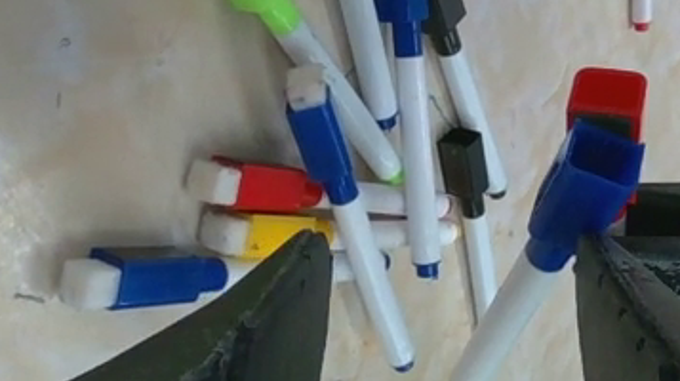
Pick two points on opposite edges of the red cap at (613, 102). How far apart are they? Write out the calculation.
True span ≈ 1.3 cm
Opposite edges: (570, 97), (641, 106)
Span in the image = √((641 - 570)² + (106 - 97)²) = 72 px
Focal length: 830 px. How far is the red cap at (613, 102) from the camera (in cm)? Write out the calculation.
Depth = focal length × true span / span in the image = 830 × 1.3 / 72 = 15.0 cm
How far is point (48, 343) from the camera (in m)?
0.184
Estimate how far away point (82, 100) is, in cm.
18.1
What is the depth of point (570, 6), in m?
0.357
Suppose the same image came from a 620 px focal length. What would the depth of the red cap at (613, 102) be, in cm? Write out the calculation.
Depth = focal length × true span / span in the image = 620 × 1.3 / 72 = 11.2 cm
